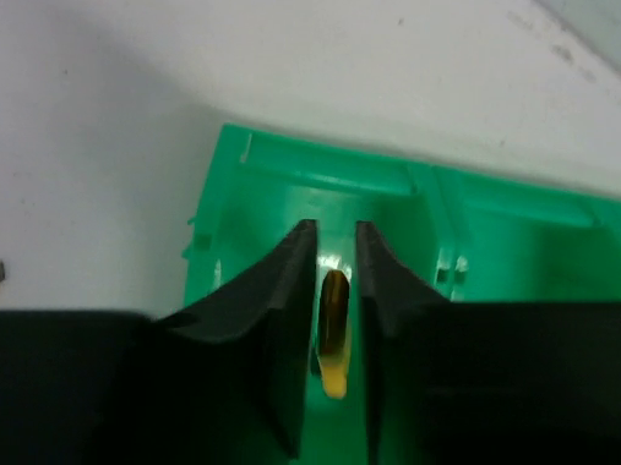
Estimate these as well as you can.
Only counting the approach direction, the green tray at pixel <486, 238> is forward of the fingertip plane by 8 cm.
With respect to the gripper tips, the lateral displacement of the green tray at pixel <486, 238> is 9 cm right.
